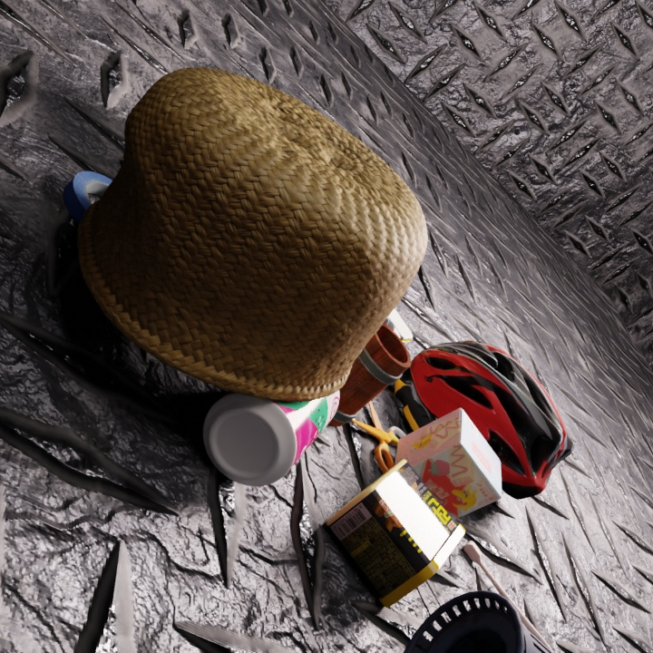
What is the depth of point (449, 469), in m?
0.96
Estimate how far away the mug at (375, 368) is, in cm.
97.8
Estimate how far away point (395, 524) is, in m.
0.82
